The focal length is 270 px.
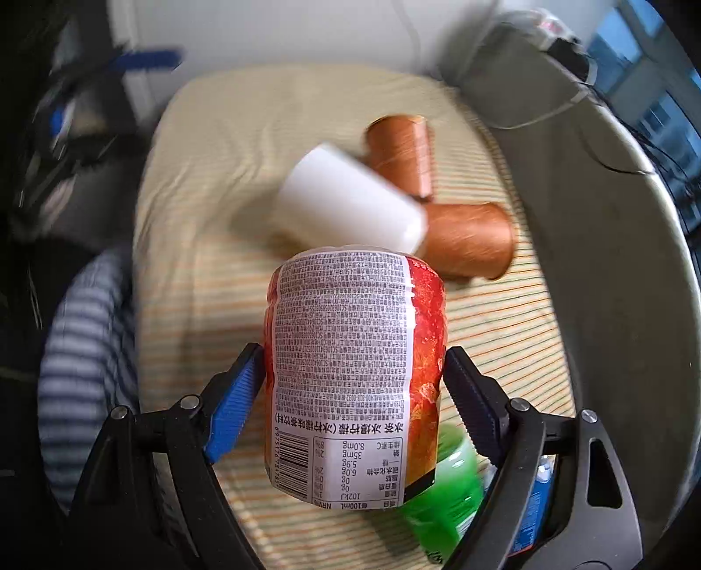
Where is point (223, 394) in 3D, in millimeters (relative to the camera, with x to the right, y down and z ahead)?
(-43, 39, 78)

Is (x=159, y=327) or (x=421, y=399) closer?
(x=421, y=399)

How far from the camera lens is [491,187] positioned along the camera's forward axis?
0.305m

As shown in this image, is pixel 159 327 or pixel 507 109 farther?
pixel 507 109

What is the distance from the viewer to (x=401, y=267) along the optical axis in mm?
95

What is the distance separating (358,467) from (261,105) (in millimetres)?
360

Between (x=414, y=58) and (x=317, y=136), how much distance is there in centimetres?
34.0

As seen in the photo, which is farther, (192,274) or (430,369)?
(192,274)

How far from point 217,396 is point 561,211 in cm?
40.3

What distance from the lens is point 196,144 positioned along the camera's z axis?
232 mm

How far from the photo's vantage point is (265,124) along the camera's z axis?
260 mm

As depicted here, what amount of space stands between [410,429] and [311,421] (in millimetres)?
33

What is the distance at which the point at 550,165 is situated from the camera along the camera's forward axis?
0.273m

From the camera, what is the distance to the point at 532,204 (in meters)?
0.318

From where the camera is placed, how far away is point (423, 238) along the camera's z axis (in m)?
0.183

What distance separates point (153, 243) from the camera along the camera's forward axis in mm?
187

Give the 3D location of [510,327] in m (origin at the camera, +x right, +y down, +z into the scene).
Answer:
(0.159, 0.050, 0.235)

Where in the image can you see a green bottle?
(443, 487)

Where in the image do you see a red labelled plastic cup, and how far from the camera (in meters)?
(355, 368), 0.080 meters
